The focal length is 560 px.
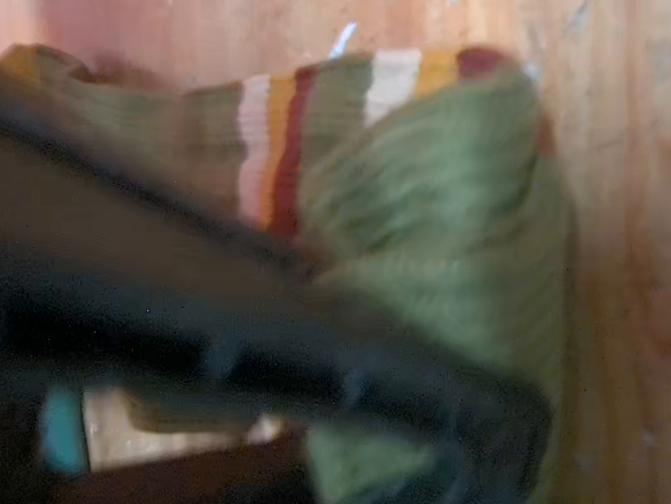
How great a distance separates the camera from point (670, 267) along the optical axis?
67 mm

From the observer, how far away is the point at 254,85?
0.472 ft

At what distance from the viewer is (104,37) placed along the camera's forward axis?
22.9 centimetres

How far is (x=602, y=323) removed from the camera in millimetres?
76

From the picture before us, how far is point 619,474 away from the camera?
7.7 centimetres

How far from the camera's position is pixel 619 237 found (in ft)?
0.237

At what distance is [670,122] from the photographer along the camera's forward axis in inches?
2.55

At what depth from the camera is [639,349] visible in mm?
72

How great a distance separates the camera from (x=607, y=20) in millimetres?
70
